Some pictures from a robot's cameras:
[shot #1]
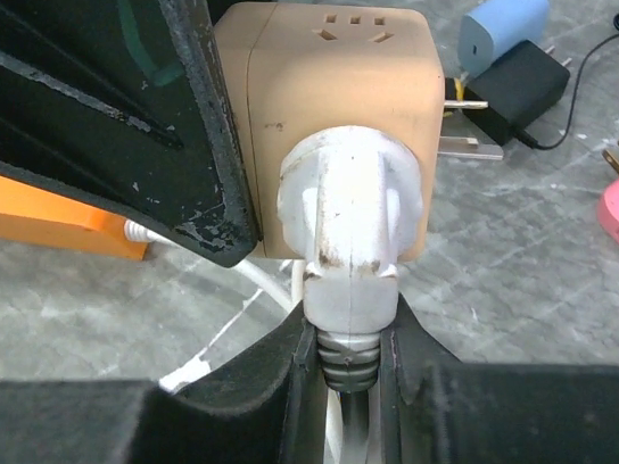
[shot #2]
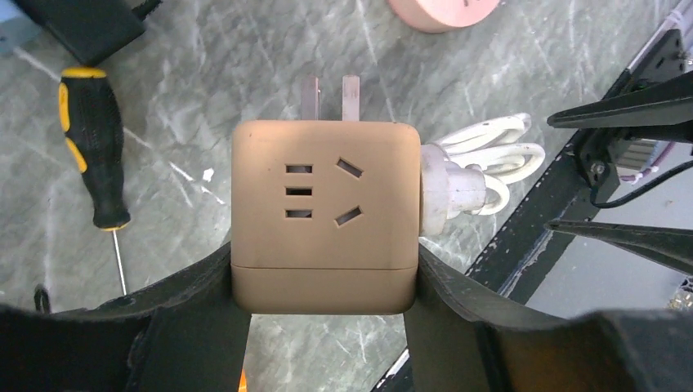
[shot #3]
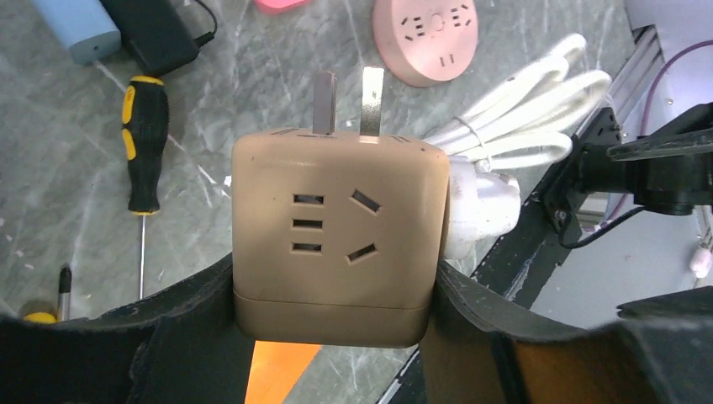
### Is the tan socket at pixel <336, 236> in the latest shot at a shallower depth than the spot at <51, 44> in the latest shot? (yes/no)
Yes

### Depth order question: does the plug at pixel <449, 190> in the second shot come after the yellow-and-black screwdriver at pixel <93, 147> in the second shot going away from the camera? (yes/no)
No

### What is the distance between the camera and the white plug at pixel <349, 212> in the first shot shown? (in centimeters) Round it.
The white plug at pixel <349, 212> in the first shot shown sits about 10 cm away.

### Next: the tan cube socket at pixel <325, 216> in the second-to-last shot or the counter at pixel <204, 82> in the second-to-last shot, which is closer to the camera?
Should be the tan cube socket.

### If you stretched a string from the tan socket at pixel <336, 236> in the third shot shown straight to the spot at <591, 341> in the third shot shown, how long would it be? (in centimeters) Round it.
Looks like 6 cm.

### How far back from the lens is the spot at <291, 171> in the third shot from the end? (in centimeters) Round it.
I'd say 11 cm.

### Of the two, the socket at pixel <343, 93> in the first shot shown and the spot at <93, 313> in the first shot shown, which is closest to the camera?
The socket at pixel <343, 93> in the first shot shown, it seems.

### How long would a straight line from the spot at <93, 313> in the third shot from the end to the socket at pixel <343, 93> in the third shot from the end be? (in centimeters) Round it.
About 23 cm.

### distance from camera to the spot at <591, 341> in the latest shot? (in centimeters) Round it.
Its depth is about 4 cm.

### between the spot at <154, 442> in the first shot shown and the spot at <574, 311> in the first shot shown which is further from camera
The spot at <574, 311> in the first shot shown is further.

